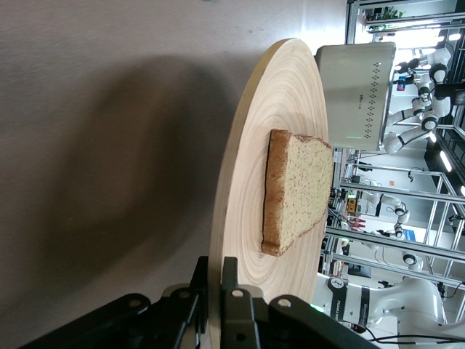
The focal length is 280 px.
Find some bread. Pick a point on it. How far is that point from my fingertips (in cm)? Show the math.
Where the fingertips would meet: at (217, 284), depth ≈ 16.4 cm
Bread: at (299, 166), depth ≈ 26.0 cm
Forward = object depth - fingertip depth = 26.0 - 16.4 = 9.6 cm
Right of the fingertips ≈ 7.0 cm
Down from the fingertips ≈ -7.2 cm
Total distance = sqrt(forward^2 + right^2 + down^2) = sqrt(9.6^2 + 7.0^2 + (-7.2)^2) = 13.9 cm
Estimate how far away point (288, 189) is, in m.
0.245
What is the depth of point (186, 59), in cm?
23.1
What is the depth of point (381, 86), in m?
0.604
